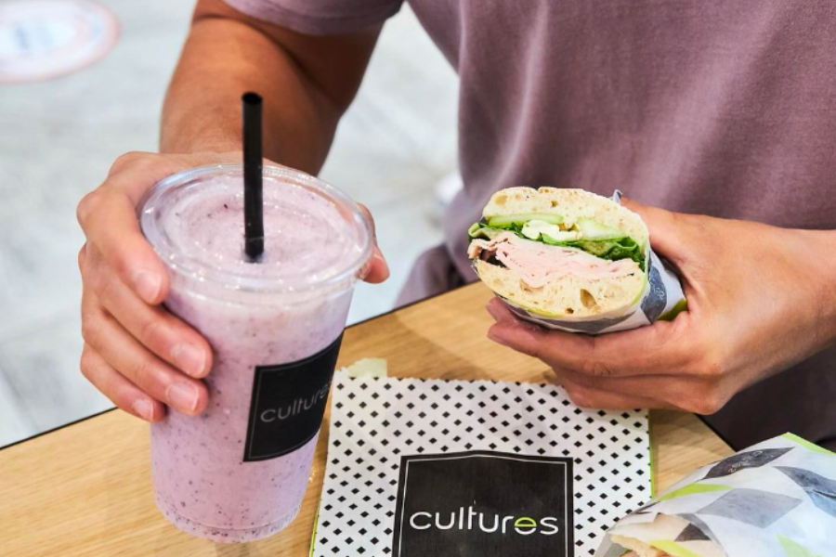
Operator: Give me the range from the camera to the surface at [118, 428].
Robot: About 0.740m from the camera.
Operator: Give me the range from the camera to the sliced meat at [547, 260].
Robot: About 0.694m from the camera.
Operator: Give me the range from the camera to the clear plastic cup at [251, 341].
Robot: About 0.584m from the camera.
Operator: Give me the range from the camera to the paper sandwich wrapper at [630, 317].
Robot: About 0.693m from the camera.
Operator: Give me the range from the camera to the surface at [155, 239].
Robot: About 0.592m from the camera.
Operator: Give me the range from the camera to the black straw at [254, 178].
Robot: About 0.575m from the camera.
